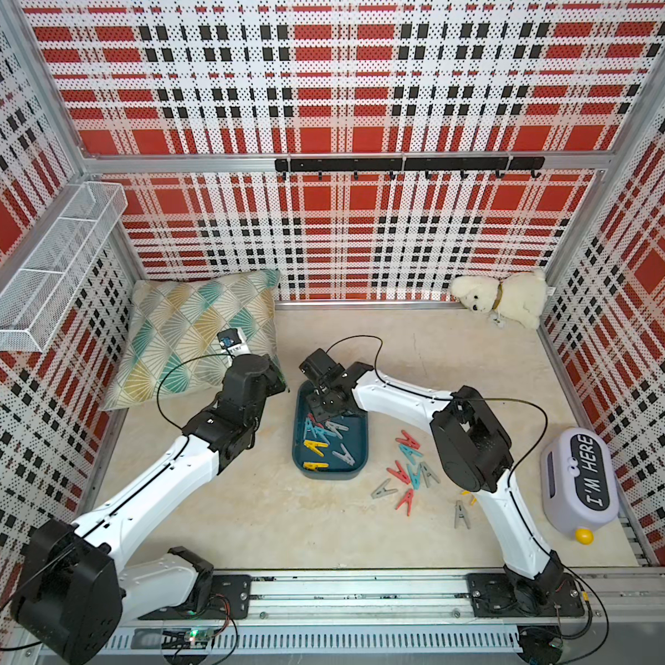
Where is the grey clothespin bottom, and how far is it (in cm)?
(459, 511), 84.8 cm
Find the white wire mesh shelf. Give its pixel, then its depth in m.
(27, 313), 0.704 m
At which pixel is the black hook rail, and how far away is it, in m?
(390, 165), 0.910 m
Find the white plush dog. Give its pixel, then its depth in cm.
(521, 300), 115.9 cm
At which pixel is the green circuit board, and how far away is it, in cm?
(194, 637), 70.6 cm
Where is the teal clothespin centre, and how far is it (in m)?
(409, 454), 0.930 m
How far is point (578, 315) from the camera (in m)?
1.083
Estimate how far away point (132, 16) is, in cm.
72.5
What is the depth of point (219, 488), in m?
0.886
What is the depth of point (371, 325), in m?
1.198
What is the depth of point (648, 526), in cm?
86.0
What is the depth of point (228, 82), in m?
0.804
